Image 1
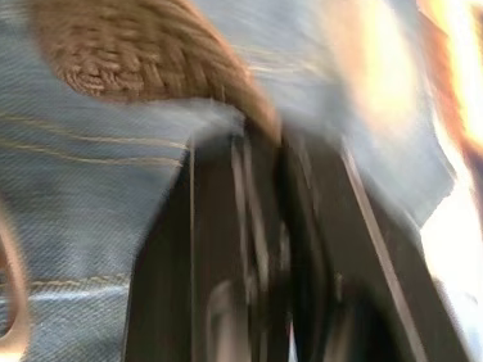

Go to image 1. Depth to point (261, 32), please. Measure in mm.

232 mm

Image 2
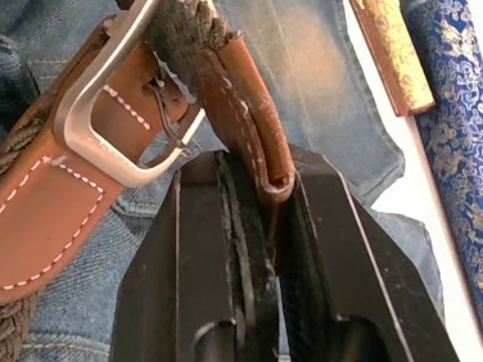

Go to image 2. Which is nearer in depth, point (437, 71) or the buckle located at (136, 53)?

the buckle located at (136, 53)

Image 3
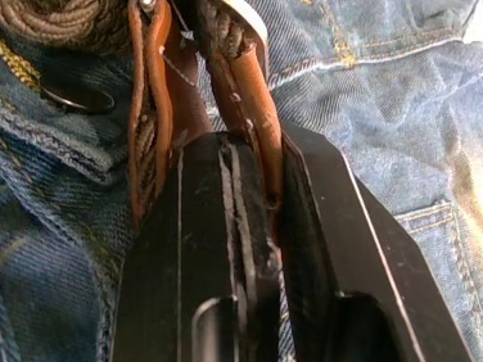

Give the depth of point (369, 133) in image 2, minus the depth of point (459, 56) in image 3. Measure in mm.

159 mm

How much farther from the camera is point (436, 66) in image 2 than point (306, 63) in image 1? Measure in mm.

300 mm

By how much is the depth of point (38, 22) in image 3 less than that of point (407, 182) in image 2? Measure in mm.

430 mm

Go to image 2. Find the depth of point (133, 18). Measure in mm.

89 mm

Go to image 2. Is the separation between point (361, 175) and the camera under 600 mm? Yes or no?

yes

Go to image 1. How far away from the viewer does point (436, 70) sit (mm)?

468 mm

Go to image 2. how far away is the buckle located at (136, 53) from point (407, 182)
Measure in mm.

466 mm

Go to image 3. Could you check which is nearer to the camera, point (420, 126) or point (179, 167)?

point (179, 167)

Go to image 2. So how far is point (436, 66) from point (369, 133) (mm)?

163 mm

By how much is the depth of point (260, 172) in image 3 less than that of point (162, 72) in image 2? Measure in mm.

20 mm

